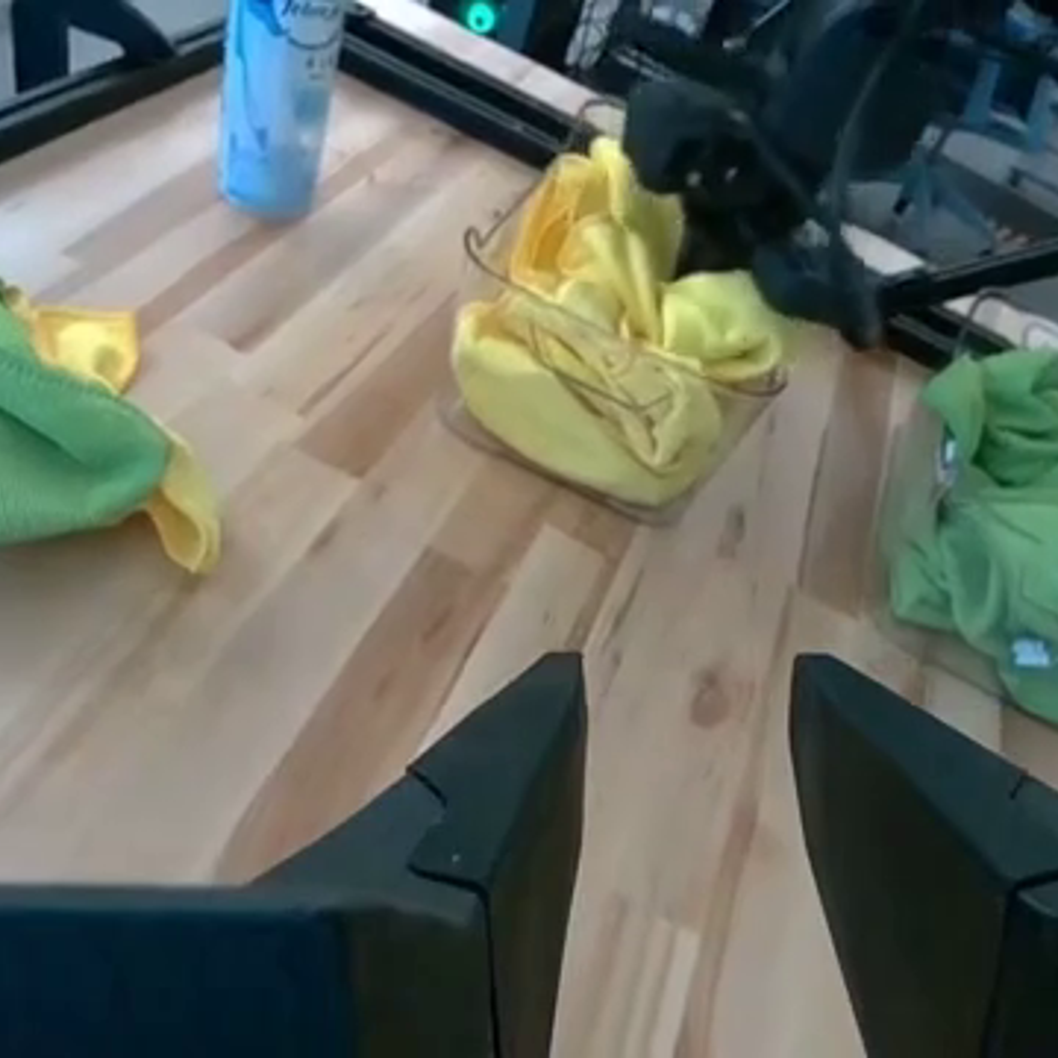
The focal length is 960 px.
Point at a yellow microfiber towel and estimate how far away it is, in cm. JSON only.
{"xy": [601, 351], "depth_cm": 45.8}
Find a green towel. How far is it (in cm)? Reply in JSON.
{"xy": [1038, 571], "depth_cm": 48.6}
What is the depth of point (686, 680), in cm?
45.6
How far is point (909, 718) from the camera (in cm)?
8.7
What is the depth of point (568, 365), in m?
0.465
